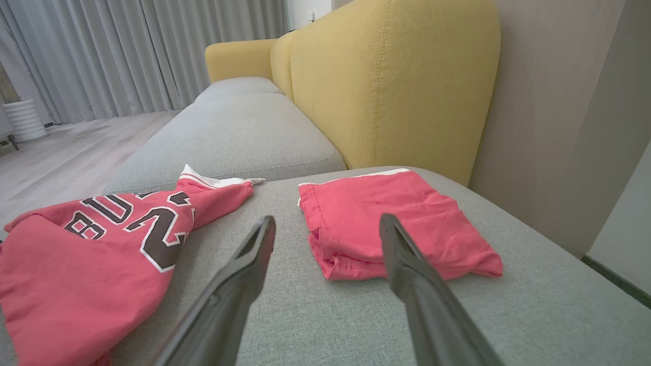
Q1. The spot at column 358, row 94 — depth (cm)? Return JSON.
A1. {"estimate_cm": 57.5}

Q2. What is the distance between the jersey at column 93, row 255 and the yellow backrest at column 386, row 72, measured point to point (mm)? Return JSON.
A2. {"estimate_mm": 513}

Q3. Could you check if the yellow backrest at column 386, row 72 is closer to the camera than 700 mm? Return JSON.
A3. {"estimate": true}

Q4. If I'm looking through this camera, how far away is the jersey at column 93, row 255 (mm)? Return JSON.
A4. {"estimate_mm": 189}

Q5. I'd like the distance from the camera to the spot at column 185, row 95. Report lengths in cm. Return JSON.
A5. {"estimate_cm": 321.1}

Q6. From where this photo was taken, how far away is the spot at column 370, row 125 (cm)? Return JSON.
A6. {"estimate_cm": 56.8}

